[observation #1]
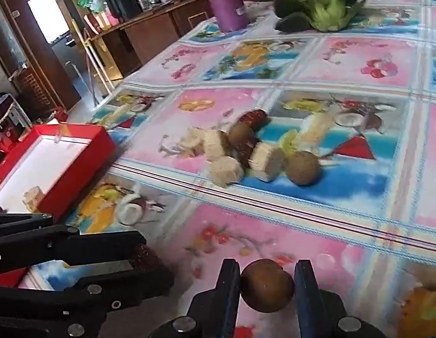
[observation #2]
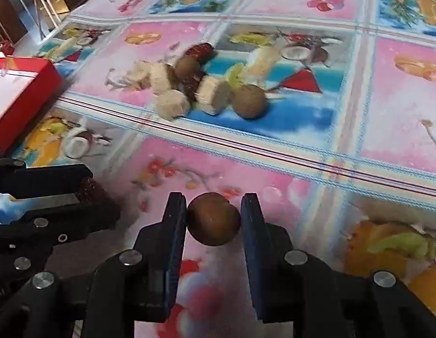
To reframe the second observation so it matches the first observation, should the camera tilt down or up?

up

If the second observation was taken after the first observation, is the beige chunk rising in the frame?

yes

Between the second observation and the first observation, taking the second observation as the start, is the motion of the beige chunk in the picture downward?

yes

